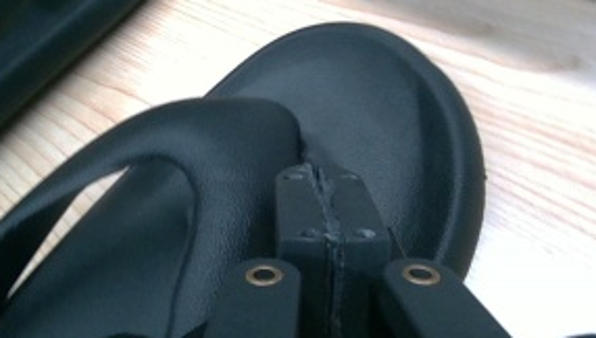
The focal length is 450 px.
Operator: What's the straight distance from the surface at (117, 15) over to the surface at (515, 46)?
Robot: That's roughly 17.3 centimeters.
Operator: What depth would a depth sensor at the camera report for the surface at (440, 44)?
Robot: I'd estimate 18.4 centimeters.
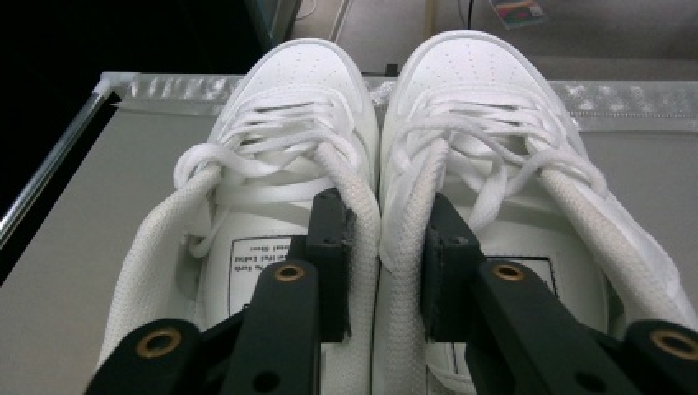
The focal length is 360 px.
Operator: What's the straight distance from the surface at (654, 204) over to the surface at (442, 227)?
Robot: That's roughly 22.7 centimeters.
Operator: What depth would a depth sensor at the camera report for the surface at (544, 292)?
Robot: I'd estimate 6.4 centimeters.
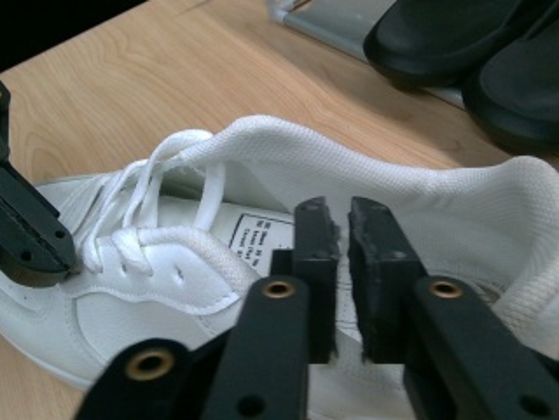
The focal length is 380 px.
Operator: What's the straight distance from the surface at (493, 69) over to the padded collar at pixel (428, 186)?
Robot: That's roughly 14.4 centimeters.
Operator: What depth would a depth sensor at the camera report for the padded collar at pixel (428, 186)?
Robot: I'd estimate 11.9 centimeters.
